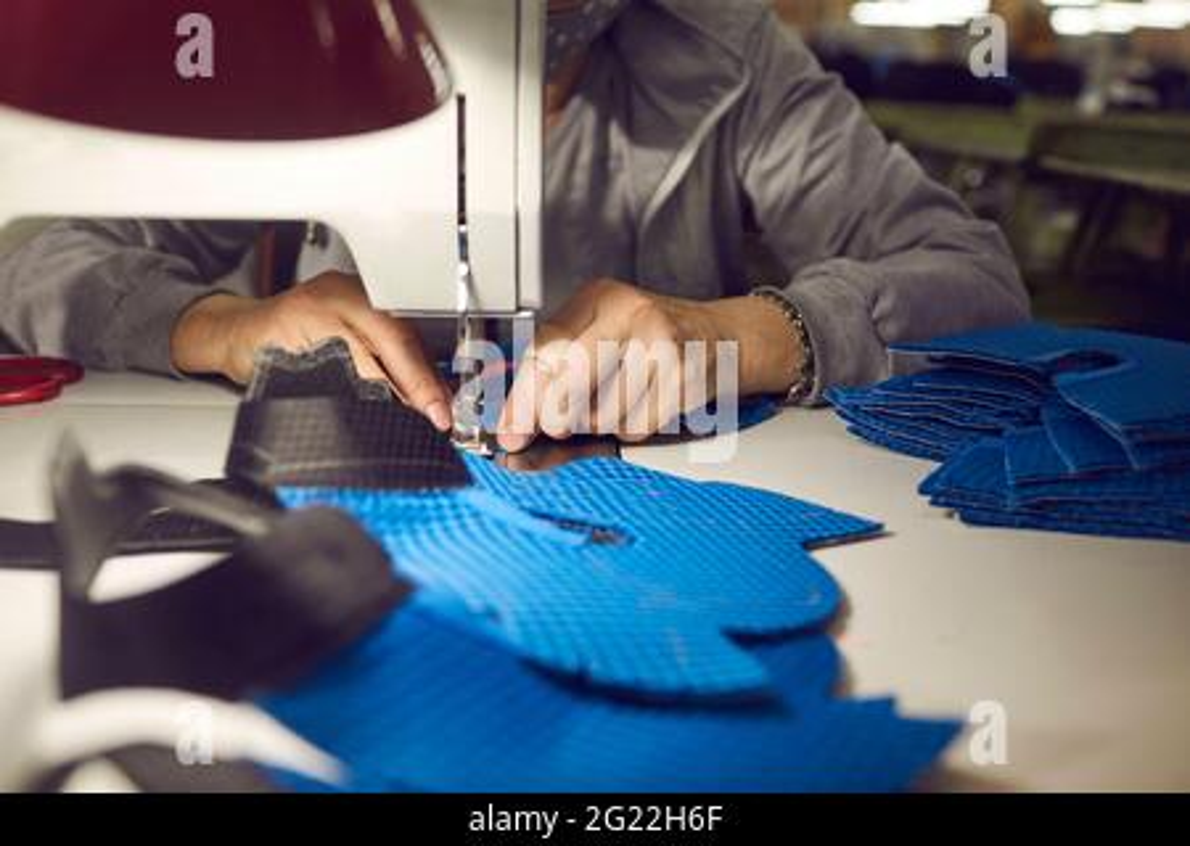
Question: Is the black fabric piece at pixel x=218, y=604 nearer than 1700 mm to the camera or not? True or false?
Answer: true

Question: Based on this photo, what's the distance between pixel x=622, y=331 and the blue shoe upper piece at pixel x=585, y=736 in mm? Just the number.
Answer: 390

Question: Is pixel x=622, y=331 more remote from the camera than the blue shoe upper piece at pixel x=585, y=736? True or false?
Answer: true

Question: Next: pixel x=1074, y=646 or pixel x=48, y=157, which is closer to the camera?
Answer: pixel x=1074, y=646

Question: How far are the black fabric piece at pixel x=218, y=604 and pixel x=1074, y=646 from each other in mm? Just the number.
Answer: 364

